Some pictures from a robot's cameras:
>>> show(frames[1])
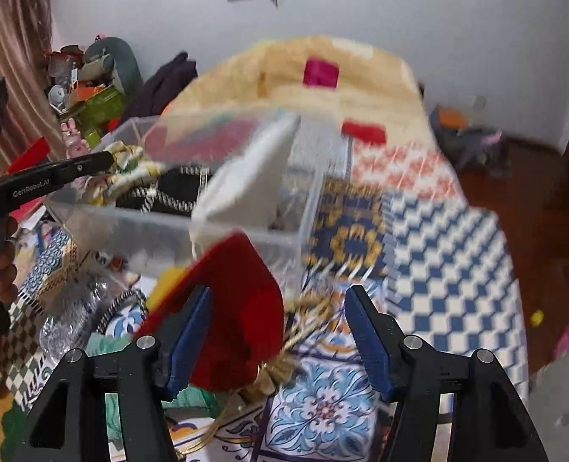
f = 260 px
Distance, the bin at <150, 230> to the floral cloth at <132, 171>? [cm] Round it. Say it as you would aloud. ten centimetres
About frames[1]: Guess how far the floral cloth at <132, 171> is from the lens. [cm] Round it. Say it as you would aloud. twenty-one centimetres
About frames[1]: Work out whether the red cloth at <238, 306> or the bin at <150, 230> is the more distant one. the bin
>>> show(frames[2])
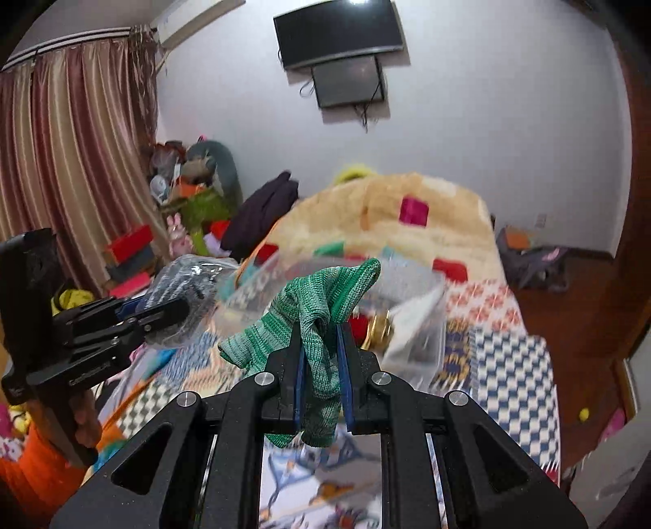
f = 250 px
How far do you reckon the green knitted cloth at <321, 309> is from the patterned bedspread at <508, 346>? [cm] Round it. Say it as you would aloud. thirty-two centimetres
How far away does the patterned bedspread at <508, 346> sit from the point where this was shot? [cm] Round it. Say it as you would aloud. twenty-six centimetres
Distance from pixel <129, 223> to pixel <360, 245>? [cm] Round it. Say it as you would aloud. one hundred eighty-one centimetres
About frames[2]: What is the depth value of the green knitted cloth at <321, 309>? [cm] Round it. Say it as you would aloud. eleven centimetres
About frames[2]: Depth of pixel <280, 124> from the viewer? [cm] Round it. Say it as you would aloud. one hundred forty-eight centimetres
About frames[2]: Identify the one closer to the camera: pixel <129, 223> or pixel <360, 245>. pixel <360, 245>
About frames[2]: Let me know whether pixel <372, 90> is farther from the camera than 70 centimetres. yes
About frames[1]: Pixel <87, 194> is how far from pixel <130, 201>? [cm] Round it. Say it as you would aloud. five centimetres
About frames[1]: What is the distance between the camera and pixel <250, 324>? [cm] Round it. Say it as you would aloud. twelve centimetres
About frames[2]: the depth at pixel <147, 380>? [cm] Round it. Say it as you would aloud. forty-five centimetres
